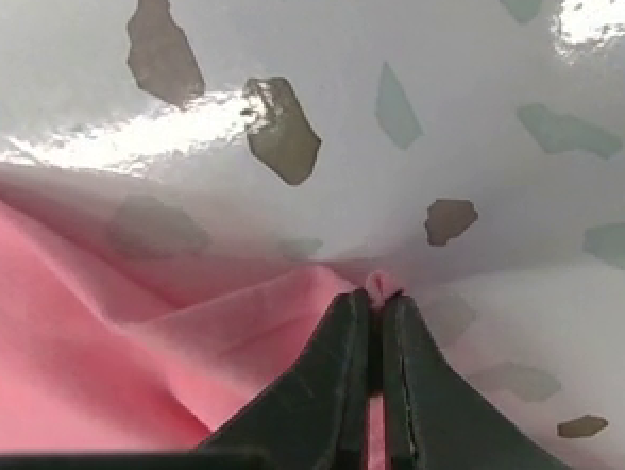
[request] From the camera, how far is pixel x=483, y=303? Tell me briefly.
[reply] Pixel x=483, y=303 lies at roughly 159 millimetres from the camera.
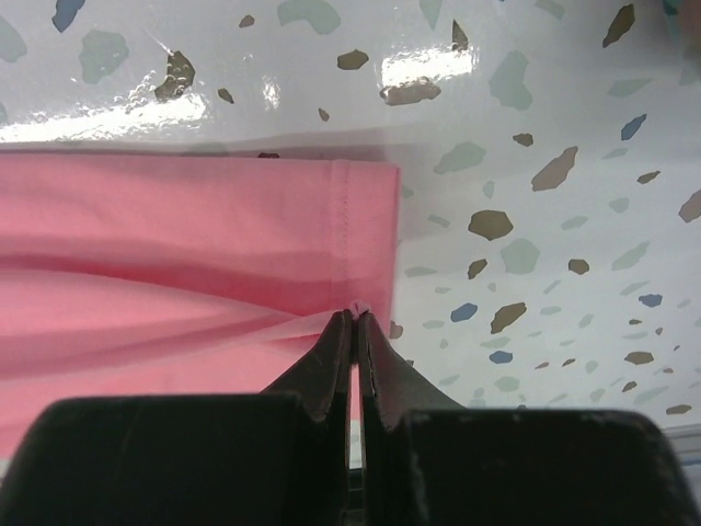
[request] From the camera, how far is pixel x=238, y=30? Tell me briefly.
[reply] Pixel x=238, y=30 lies at roughly 137 millimetres from the camera.
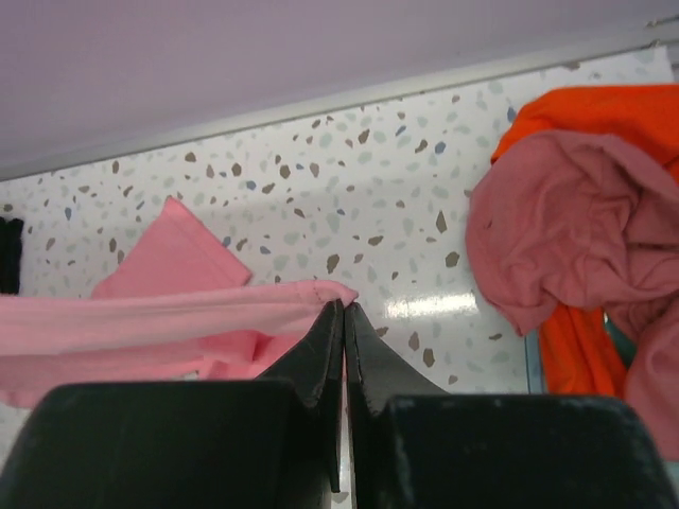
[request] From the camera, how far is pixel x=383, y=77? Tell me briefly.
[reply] Pixel x=383, y=77 lies at roughly 525 millimetres from the camera.
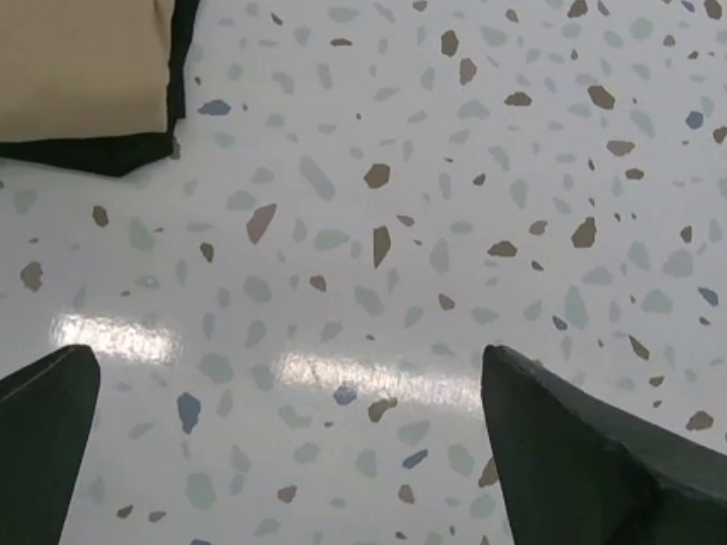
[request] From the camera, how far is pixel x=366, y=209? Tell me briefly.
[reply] Pixel x=366, y=209 lies at roughly 410 millimetres from the camera.
